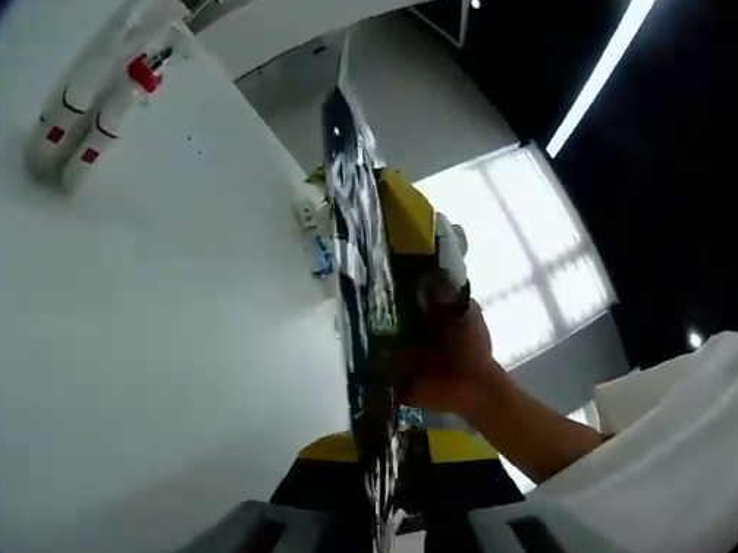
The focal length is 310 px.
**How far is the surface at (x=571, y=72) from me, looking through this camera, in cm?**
167 cm.

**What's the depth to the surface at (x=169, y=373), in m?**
0.24 m.

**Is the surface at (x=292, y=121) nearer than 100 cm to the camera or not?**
Nope.

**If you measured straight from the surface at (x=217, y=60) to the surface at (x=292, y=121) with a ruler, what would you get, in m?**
1.00 m.

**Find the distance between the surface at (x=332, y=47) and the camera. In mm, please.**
2732 mm.

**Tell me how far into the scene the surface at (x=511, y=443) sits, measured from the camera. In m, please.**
0.27 m.

